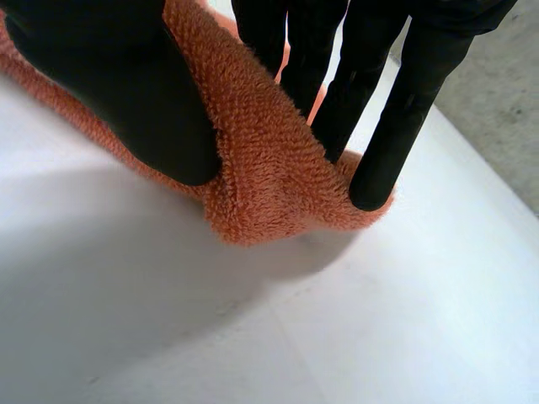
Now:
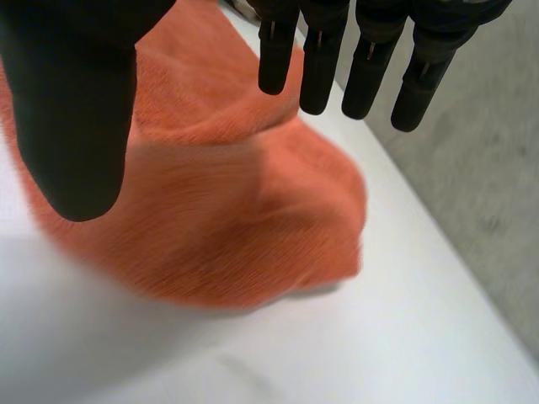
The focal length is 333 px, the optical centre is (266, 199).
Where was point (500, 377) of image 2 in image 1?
[534, 252]
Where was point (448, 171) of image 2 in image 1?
[461, 65]
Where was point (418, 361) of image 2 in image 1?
[455, 232]
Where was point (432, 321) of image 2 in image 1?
[463, 202]
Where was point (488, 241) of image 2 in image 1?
[510, 130]
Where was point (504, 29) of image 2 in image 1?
out of view
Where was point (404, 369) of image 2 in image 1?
[443, 237]
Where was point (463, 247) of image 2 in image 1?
[483, 142]
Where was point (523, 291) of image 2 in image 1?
out of view
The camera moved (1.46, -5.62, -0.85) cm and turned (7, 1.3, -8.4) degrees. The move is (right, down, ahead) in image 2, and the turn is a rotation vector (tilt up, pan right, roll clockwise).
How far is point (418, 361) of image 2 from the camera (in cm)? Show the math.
Same point in image 1: (455, 232)
Lens distortion: small
Without the rotation = (455, 232) rotated by (-7, -1.3, 8.4) degrees = (440, 300)
Disparity in y = 300 − 361 = -61 px
Pixels from centre = 300 − 199 = 101 px
Depth = (focal length × move down − pixels from centre × move ahead) ÷ disparity = (333 × (-5.62) − 101 × (-0.85)) ÷ (-61) = (-1871.46 − (-85.85)) ÷ (-61) = -1785.61 ÷ (-61) = 29.3 cm
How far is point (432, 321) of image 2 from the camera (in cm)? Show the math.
Same point in image 1: (463, 202)
Lens distortion: small
Without the rotation = (463, 202) rotated by (-7, -1.3, 8.4) degrees = (450, 271)
Disparity in y = 271 − 321 = -50 px
Pixels from centre = 271 − 199 = 72 px
Depth = (focal length × move down − pixels from centre × move ahead) ÷ disparity = (333 × (-5.62) − 72 × (-0.85)) ÷ (-50) = (-1871.46 − (-61.2)) ÷ (-50) = -1810.26 ÷ (-50) = 36.2 cm
